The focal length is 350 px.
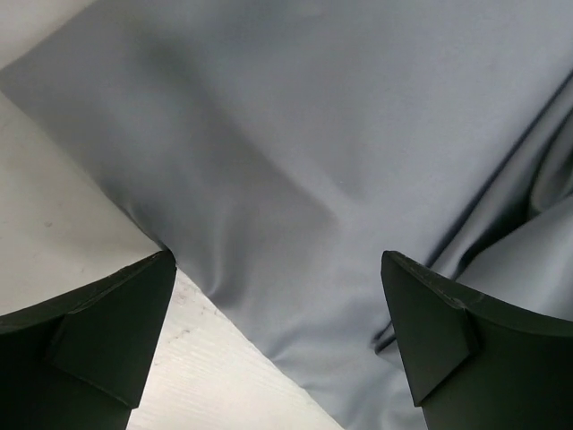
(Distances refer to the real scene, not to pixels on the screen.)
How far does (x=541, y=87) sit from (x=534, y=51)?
1.8 cm

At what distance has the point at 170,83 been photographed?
0.125 m

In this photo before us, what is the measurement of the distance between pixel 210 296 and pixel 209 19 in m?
0.116

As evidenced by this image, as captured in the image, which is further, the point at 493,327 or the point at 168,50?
the point at 168,50

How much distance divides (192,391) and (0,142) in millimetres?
148

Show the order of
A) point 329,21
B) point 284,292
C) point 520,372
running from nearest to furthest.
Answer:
point 520,372, point 329,21, point 284,292

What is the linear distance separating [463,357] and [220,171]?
0.106 metres

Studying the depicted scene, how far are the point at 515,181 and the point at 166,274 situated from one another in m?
0.178

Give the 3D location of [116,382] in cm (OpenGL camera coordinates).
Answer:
(-5.1, -4.9, -10.2)

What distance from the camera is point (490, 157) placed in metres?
0.174

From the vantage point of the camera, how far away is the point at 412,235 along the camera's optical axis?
182 mm

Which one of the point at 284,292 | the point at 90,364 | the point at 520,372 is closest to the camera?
the point at 520,372

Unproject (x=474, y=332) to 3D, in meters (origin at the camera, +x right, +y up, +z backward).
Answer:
(0.041, -0.025, -0.076)

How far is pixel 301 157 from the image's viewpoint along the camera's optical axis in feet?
0.489

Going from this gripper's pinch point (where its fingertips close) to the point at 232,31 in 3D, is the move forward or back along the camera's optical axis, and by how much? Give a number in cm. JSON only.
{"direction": "back", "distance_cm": 2.7}

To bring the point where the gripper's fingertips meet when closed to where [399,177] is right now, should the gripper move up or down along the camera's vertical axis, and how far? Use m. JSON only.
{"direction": "up", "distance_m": 0.036}

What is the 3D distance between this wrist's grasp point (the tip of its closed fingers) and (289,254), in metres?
0.020

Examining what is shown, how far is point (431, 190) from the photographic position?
0.567ft

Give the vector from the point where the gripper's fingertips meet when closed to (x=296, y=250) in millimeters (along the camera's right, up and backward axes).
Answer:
(10, 1, -19)

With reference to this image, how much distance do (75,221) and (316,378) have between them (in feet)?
0.519

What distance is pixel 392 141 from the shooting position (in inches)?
6.17

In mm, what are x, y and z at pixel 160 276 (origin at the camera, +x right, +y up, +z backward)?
(-50, -23, -137)

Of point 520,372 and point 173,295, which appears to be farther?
point 173,295

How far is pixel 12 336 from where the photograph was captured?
2.54 inches

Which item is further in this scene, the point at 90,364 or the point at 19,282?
the point at 19,282

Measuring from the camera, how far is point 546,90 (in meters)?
0.165

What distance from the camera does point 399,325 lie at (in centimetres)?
12.6
